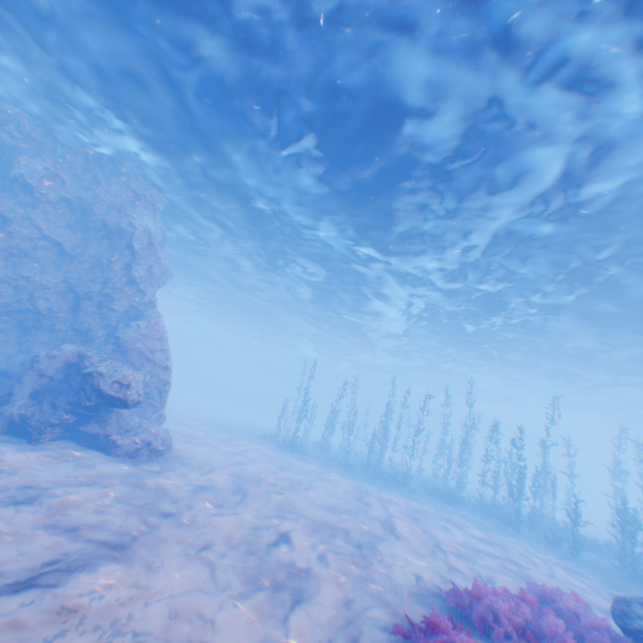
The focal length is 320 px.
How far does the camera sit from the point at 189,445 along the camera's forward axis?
16281 mm

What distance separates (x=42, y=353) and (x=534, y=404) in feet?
183

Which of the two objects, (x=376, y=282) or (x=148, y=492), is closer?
(x=148, y=492)

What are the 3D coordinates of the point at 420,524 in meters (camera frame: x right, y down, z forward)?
(4.11, 8.44, 13.34)

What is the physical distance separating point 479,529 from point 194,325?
185ft

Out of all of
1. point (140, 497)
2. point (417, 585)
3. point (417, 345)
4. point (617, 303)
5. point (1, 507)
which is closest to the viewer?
point (1, 507)

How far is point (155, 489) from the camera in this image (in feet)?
29.8

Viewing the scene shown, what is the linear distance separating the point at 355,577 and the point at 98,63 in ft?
58.2

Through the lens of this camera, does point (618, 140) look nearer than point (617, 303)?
Yes

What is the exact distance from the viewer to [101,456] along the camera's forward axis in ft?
35.1

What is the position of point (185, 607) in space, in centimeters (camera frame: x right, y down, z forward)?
(-203, 426, 479)

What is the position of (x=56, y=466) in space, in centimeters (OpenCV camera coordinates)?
(-722, 396, 877)

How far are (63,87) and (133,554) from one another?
16.9 m

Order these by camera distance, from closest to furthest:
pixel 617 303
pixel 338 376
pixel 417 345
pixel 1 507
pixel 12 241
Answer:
1. pixel 1 507
2. pixel 12 241
3. pixel 617 303
4. pixel 417 345
5. pixel 338 376

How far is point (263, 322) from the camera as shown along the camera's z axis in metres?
43.2

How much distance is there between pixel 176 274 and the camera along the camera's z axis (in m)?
33.2

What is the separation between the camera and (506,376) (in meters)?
36.7

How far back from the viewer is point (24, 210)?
45.4 feet

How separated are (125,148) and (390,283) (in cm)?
1667

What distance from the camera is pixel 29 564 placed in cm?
479

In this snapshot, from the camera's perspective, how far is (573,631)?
22.0 ft

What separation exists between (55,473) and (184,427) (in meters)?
13.9

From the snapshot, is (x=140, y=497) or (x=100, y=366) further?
(x=100, y=366)
